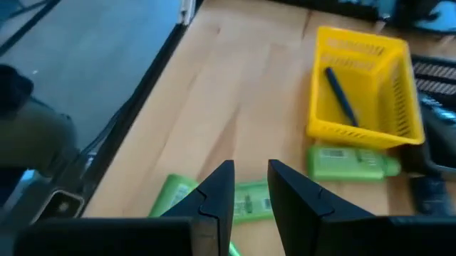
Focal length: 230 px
Of the left or right border of the picture, which does the green bottle located at column 350, row 163 sit nearer to?
Answer: right
Trimming one side off the image so that the green bottle located at column 350, row 163 stays in, which side goes, the left or right?
Answer: left
